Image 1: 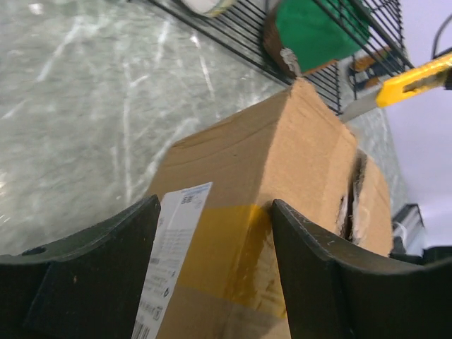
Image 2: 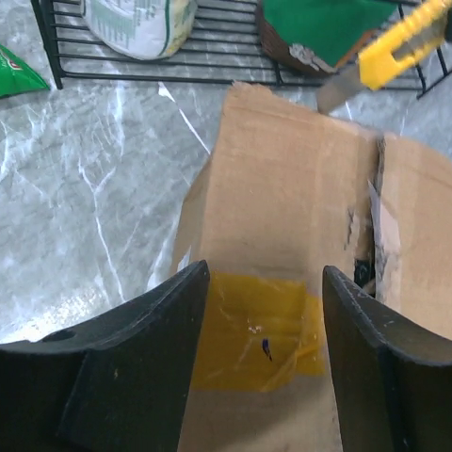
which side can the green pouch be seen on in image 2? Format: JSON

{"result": "left"}

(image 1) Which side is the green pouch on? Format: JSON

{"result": "right"}

